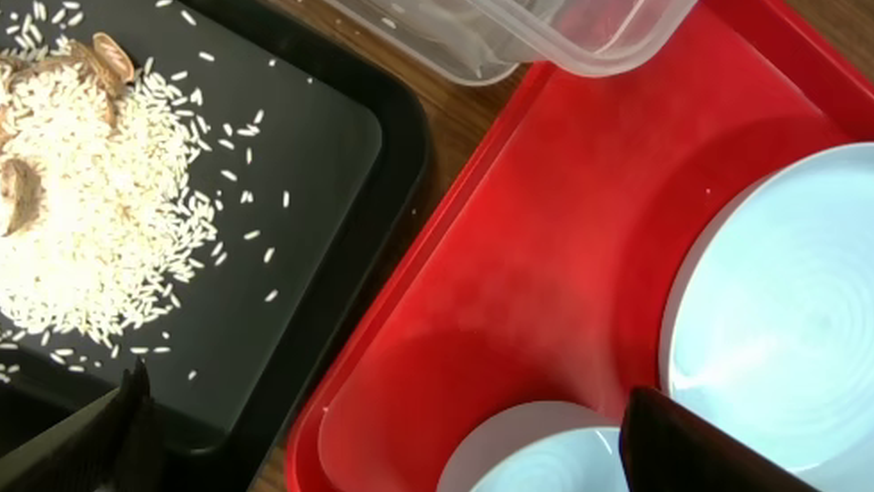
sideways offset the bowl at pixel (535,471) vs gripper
right: 2.7 inches
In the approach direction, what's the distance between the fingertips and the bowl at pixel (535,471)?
4.7 inches
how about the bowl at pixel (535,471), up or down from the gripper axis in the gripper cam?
down
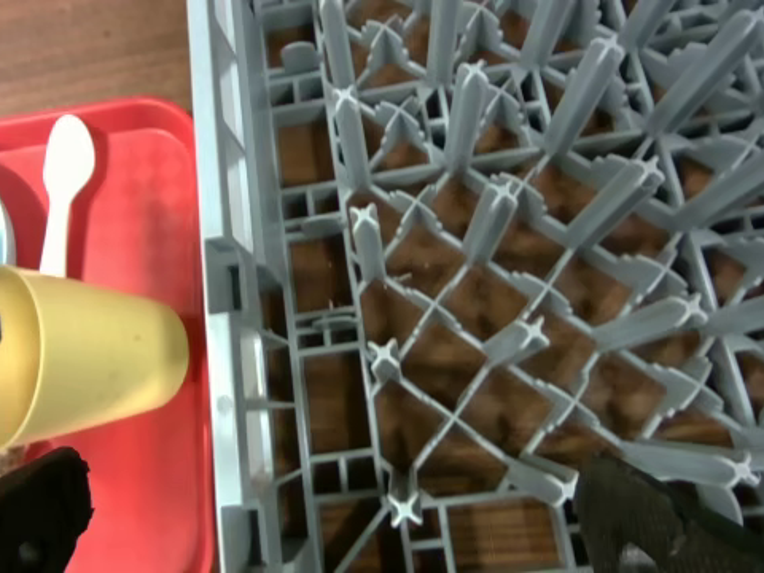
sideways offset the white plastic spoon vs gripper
left: 6.4 inches
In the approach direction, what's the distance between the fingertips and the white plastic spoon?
9.6 inches
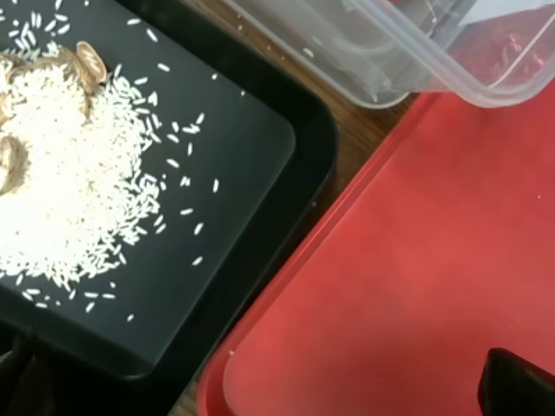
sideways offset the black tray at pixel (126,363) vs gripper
left: 2.9 inches
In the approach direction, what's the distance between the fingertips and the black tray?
4.4 inches
